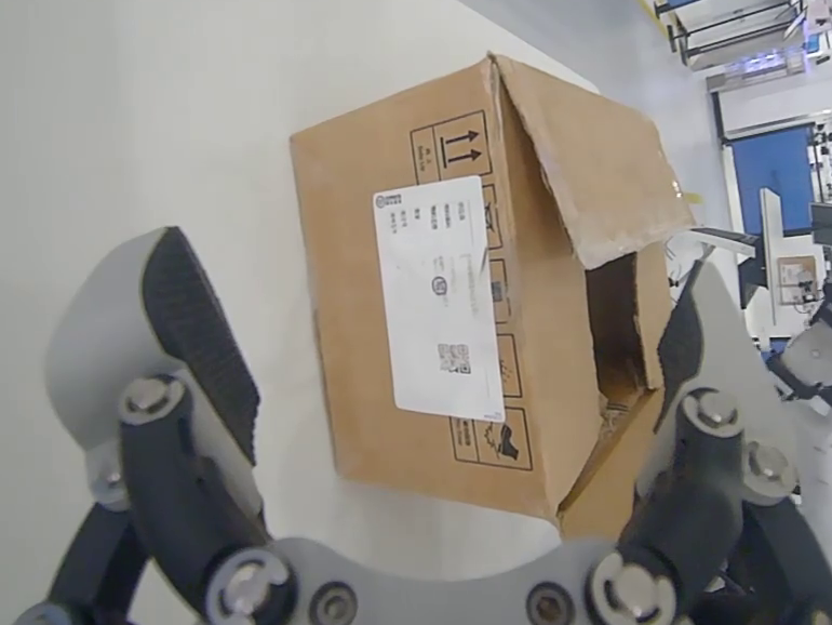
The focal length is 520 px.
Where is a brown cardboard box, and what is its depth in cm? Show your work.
Position in the image: (568, 174)
Edge pixels: (438, 495), (512, 61)
Apparent size = sqrt((512 - 438)^2 + (495 - 61)^2) = 440 px
Physical size ≈ 24.6 cm
Depth = focal length * physical size / apparent size = 520 * 24.6 / 440 = 29.1 cm
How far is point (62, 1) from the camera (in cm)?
24.5
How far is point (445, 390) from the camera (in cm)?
30.1
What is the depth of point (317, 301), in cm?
35.5
